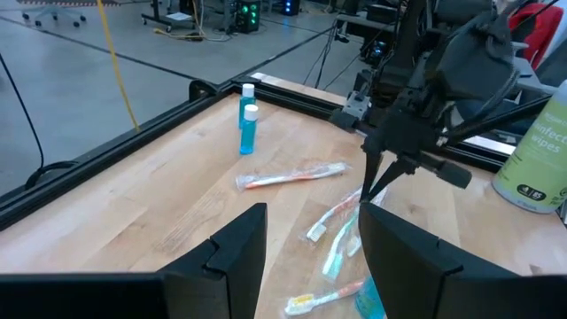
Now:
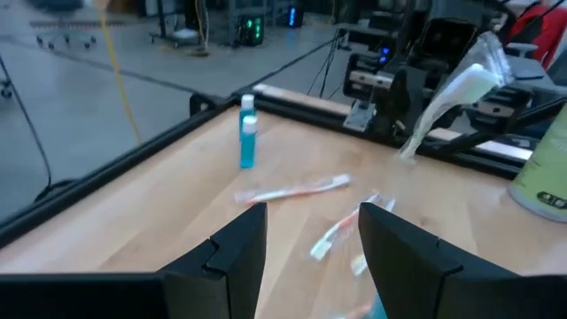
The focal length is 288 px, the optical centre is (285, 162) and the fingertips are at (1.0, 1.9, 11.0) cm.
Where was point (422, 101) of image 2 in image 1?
[416, 96]
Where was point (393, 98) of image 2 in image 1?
[391, 94]
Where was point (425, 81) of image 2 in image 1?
[423, 79]
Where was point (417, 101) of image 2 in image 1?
[412, 96]
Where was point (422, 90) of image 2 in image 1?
[418, 87]
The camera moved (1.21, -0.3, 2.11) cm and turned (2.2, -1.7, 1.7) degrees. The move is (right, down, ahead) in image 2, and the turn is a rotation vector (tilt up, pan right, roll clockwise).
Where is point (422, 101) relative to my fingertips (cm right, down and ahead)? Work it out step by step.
In image 1: (416, 96)
Lens distortion: small
Corrected for the turn = (416, 96) rotated by (-2.2, 1.7, -1.7) degrees = (423, 103)
Shift in y = 103 - 101 = 2 px, too small to triangulate
Depth by eye ≈ 29.4 cm
Right of the camera = (x - centre x) × depth / focal length = (422 - 285) × 29.4 / 288 = 14.0 cm
Down from the camera = (y - centre y) × depth / focal length = (101 - 162) × 29.4 / 288 = -6.2 cm
Offset = (right, down, depth) - fingertips = (14.0, -6.2, 29.4) - (1.0, 1.9, 11.0) = (13.0, -8.1, 18.4) cm
Between the fingers? no
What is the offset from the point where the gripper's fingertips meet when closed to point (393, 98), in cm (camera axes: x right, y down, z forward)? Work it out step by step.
In image 1: (391, 94)
Lens distortion: small
Corrected for the turn = (391, 94) rotated by (-2.2, 1.7, -1.7) degrees = (398, 102)
Shift in x = 398 - 393 = 5 px, too small to triangulate
Depth by eye ≈ 31.9 cm
Right of the camera = (x - centre x) × depth / focal length = (393 - 285) × 31.9 / 288 = 12.0 cm
Down from the camera = (y - centre y) × depth / focal length = (98 - 162) × 31.9 / 288 = -7.1 cm
Offset = (right, down, depth) - fingertips = (12.0, -7.1, 31.9) - (1.0, 1.9, 11.0) = (11.0, -9.0, 20.9) cm
Between the fingers? no
